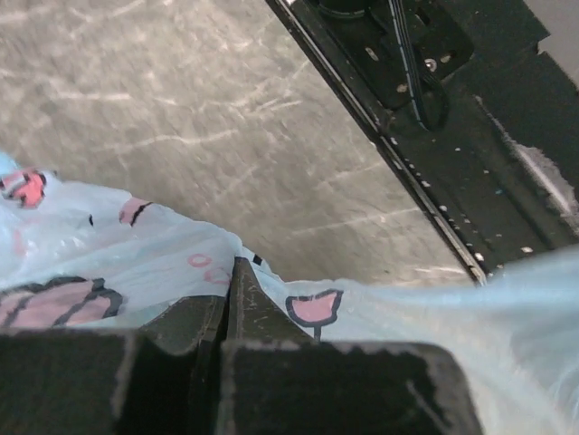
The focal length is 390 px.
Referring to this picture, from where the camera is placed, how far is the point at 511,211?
27.9 cm

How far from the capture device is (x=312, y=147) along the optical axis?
0.992 ft

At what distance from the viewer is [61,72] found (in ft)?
1.110

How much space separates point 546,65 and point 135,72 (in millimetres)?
311

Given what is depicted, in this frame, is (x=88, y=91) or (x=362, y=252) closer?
(x=362, y=252)

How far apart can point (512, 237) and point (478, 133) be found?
75 millimetres

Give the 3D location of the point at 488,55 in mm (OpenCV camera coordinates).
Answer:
(137, -112, 284)

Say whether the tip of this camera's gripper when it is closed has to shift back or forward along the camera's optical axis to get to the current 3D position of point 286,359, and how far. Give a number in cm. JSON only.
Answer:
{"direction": "back", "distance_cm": 11.5}

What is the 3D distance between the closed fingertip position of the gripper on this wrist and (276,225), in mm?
157

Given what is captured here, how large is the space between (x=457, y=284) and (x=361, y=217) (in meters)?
0.080

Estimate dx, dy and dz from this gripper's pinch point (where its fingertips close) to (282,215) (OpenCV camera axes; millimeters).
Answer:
(15, -20, 155)

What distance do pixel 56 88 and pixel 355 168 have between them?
0.911ft

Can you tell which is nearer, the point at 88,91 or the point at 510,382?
the point at 510,382

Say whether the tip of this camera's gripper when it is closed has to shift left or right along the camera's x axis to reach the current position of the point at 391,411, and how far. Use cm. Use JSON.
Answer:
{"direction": "right", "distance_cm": 2.9}

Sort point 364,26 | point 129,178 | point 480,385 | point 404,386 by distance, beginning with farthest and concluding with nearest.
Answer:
point 129,178 → point 364,26 → point 480,385 → point 404,386

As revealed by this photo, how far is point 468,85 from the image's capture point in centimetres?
28.5

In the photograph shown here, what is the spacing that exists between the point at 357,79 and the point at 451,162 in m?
0.091

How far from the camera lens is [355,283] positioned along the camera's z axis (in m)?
0.292

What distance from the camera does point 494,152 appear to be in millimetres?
282

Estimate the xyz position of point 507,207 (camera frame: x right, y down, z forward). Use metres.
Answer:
(0.148, -0.006, 0.280)

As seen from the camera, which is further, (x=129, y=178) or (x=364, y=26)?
(x=129, y=178)

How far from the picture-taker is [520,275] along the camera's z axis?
0.277m

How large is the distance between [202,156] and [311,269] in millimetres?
126

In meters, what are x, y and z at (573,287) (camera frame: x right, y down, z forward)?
(0.184, 0.046, 0.271)

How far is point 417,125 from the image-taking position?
290mm

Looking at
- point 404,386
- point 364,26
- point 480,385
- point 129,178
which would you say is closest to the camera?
point 404,386

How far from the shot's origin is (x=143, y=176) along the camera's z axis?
321mm
